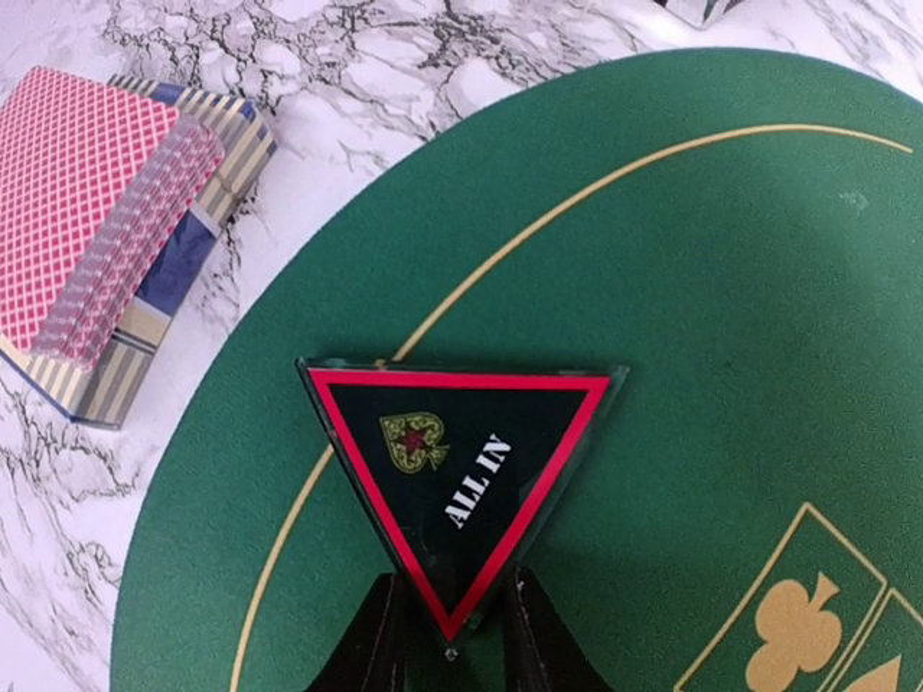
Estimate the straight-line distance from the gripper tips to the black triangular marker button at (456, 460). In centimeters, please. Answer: 2.9 cm
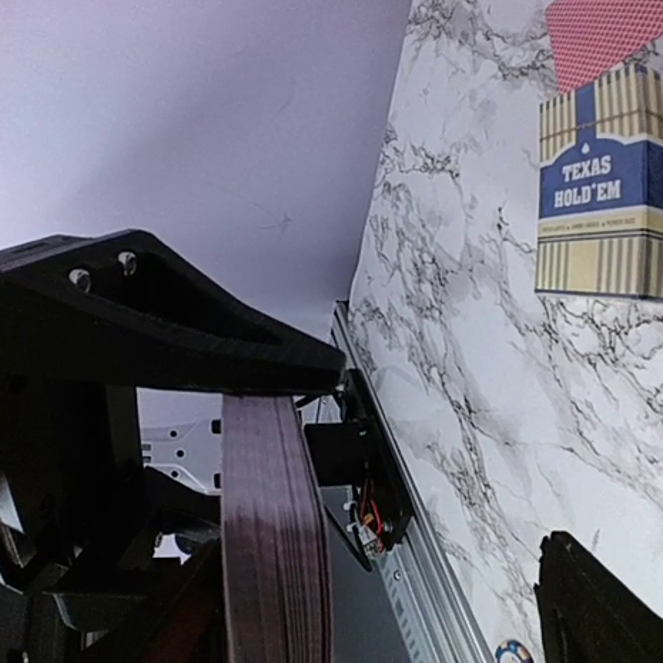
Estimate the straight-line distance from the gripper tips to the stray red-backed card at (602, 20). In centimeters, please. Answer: 23.7 cm
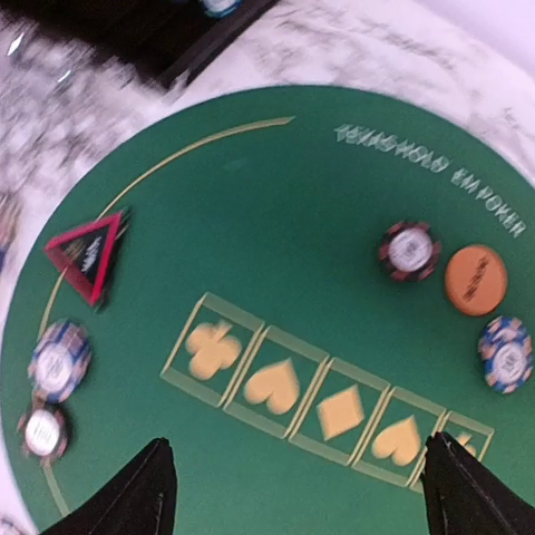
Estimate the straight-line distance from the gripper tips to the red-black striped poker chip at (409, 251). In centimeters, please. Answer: 18.0 cm
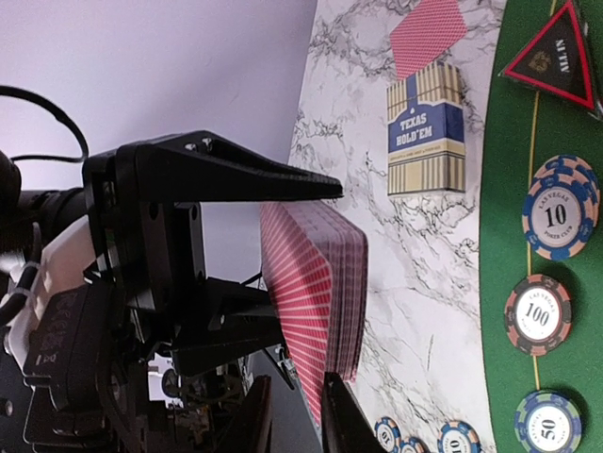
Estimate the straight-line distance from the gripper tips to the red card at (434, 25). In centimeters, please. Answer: 26.3 cm
